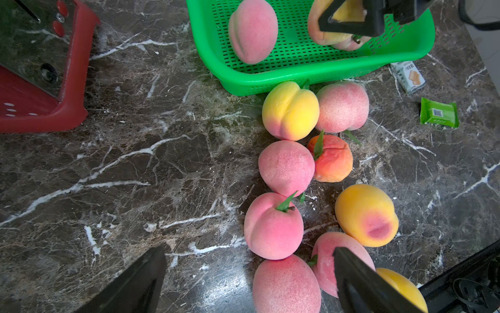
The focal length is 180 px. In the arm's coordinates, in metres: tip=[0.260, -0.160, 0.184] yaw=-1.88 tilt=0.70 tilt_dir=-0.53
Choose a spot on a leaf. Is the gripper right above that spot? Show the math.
Leaf: at (318, 147)
Spot straight below the gripper: (227, 217)
Offset right in the picture ≈ 0.127 m
Offset up in the picture ≈ 0.093 m
Picture right, in the arm's axes = (cos(yaw), sin(yaw)) = (cos(-1.88), sin(-1.88)) = (-0.304, -0.953)
Picture up, in the arm's axes = (-sin(yaw), cos(yaw)) = (0.953, -0.304)
Move = offset right * picture right + offset up * picture up = 0.127 * (-0.304, -0.953) + 0.093 * (0.953, -0.304) = (0.050, -0.149) m
Goal = tip + move = (0.260, -0.160) + (0.050, -0.149) = (0.310, -0.309) m
Length of the move = sqrt(0.050^2 + (-0.149)^2) = 0.157 m
Lined up (within 0.02 m)? 0.157 >= 0.02, so no
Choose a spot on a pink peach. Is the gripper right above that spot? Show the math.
Pink peach: at (285, 289)
Spot straight below the gripper: (227, 217)
Offset right in the picture ≈ 0.063 m
Offset up in the picture ≈ -0.068 m
Picture right, in the arm's axes = (cos(yaw), sin(yaw)) = (cos(-1.88), sin(-1.88)) = (-0.304, -0.953)
Picture up, in the arm's axes = (-sin(yaw), cos(yaw)) = (0.953, -0.304)
Move = offset right * picture right + offset up * picture up = 0.063 * (-0.304, -0.953) + (-0.068) * (0.953, -0.304) = (-0.084, -0.039) m
Goal = tip + move = (0.260, -0.160) + (-0.084, -0.039) = (0.176, -0.199) m
Length of the move = sqrt((-0.084)^2 + (-0.039)^2) = 0.093 m
Lined up (within 0.02 m)? 0.093 >= 0.02, so no
